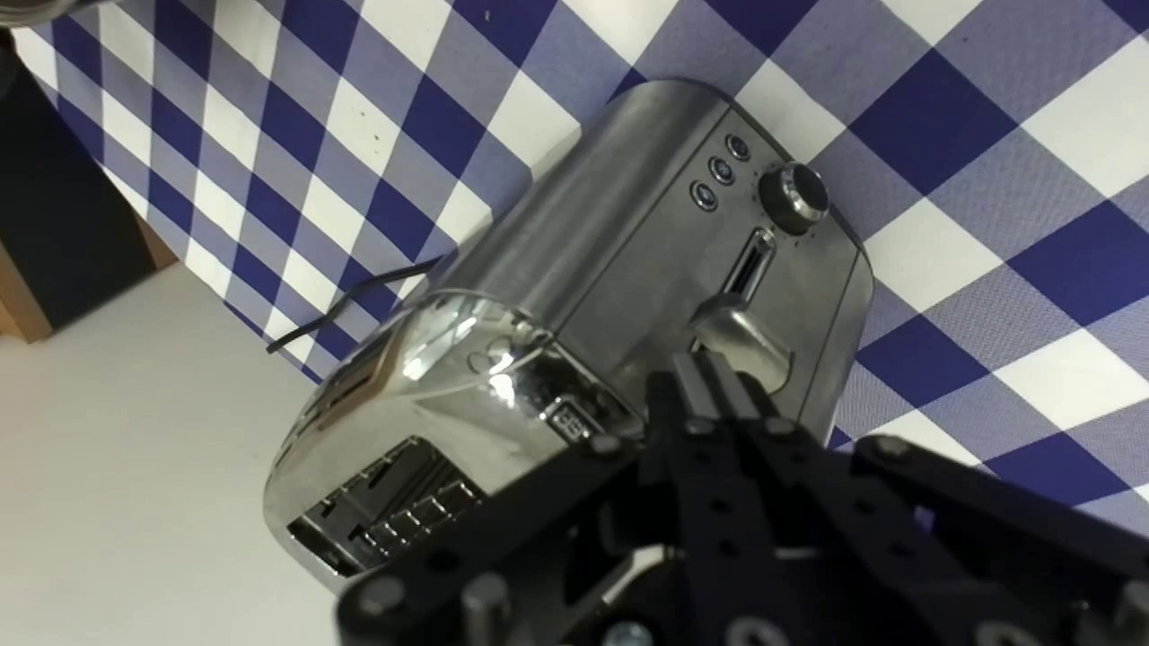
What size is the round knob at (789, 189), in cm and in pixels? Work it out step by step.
Real span ≈ 2.6 cm
Endpoints: (775, 171), (815, 224)
Span in pixels = sqrt((815 - 775)^2 + (224 - 171)^2) = 66 px
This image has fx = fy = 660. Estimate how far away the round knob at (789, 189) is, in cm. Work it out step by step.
Depth = focal length * real span / span in pixels = 660 * 2.6 / 66 = 26.0 cm
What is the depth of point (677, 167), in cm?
24.5
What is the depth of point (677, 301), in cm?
21.4
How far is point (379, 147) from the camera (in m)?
0.41
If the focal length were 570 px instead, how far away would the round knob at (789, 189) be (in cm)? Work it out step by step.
Depth = focal length * real span / span in pixels = 570 * 2.6 / 66 = 22.5 cm
